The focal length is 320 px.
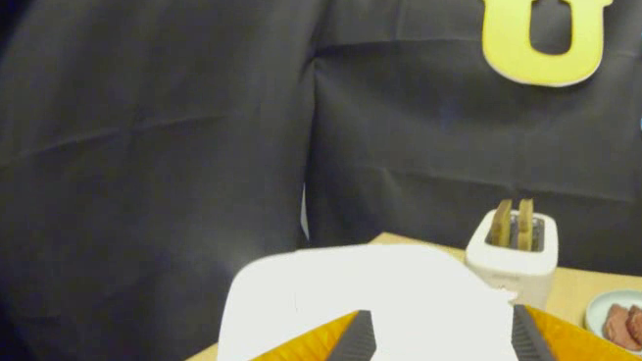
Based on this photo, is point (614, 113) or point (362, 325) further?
point (614, 113)

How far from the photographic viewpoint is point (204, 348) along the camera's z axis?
84.3 centimetres

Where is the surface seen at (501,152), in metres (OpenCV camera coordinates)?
(0.413, -0.076, 0.634)

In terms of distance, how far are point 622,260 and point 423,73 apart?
750 mm

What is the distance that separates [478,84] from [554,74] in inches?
7.38

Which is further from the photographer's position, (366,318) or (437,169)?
(437,169)

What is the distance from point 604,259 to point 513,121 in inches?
17.81

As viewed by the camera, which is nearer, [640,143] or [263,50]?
[640,143]

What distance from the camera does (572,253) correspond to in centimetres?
54.0

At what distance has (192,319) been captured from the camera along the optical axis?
821mm

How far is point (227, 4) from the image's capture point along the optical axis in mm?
732

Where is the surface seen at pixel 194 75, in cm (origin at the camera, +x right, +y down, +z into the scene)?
(-35.7, -29.5, 73.9)

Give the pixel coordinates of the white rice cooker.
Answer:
(398, 303)

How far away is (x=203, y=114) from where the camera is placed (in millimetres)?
789

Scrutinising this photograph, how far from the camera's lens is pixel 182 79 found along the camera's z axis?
0.721 m

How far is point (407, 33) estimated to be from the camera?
761 mm

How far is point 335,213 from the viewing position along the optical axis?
1.029 metres

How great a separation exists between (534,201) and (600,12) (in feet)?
1.838
